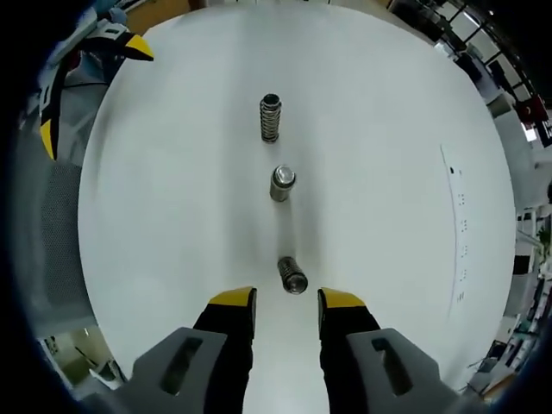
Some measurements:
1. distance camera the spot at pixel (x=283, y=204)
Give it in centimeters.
16.6 cm
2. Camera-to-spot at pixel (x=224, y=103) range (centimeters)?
17.1 cm
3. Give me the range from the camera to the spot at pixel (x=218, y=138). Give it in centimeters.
16.7 cm
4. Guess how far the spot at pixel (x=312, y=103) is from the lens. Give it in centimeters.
18.0 cm
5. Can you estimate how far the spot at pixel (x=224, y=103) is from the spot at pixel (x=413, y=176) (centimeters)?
24.1 cm
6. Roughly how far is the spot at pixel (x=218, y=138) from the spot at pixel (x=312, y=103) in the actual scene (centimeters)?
11.1 cm
